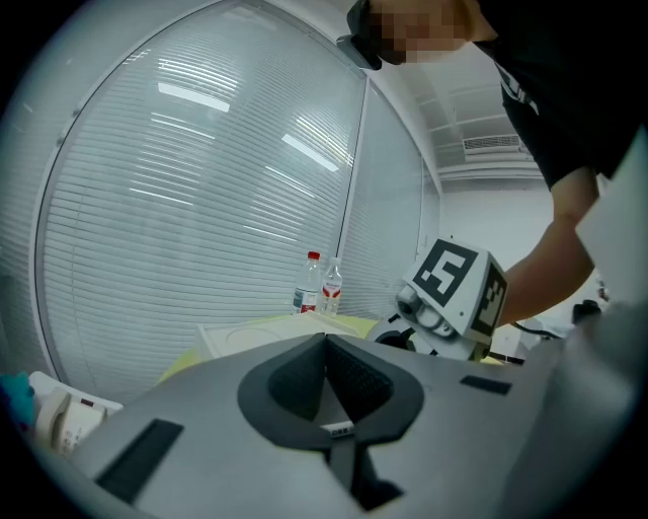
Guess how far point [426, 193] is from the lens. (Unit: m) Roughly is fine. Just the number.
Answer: 1.61
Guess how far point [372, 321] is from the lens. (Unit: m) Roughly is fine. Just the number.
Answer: 0.64
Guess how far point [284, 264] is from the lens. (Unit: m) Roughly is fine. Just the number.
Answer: 0.55
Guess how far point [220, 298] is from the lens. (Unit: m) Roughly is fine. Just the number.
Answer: 0.42
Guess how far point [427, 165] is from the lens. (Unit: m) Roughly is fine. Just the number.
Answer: 1.62
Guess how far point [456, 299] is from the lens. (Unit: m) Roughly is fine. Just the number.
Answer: 0.10
